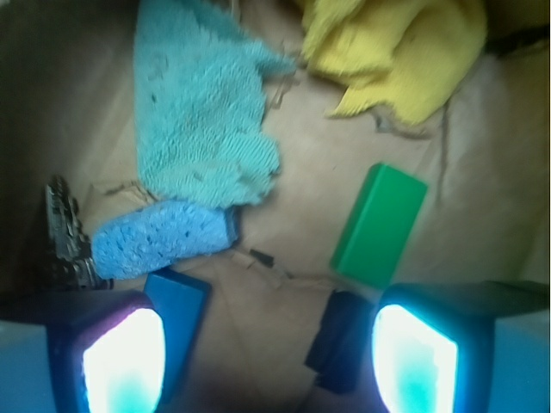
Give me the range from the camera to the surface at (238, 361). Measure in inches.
5.9
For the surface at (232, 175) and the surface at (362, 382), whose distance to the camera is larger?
surface at (362, 382)
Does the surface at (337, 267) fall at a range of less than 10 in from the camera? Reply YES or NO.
YES
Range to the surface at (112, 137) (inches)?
5.8
